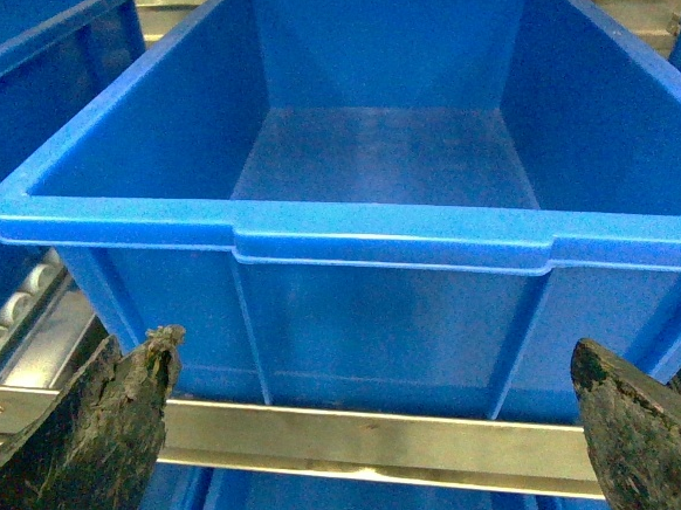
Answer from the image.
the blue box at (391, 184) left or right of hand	Right.
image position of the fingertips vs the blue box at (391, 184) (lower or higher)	Lower.
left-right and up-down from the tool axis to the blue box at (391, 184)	5.4 centimetres right, 12.6 centimetres down.
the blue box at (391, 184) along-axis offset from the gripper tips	39.5 centimetres.
